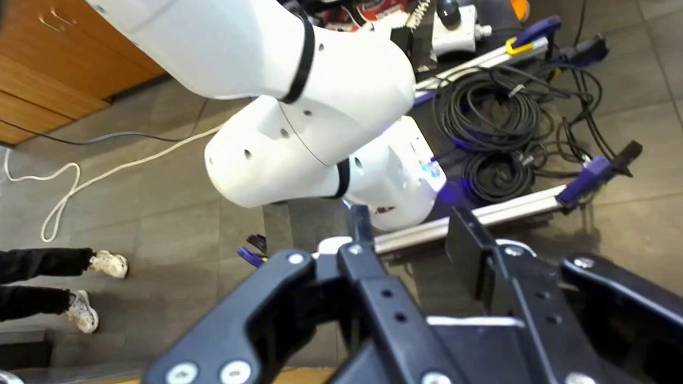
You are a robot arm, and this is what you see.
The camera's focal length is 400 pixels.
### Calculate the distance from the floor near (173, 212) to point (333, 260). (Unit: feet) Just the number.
6.9

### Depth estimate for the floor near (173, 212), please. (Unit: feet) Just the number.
6.7

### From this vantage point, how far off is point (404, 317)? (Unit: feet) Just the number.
0.3

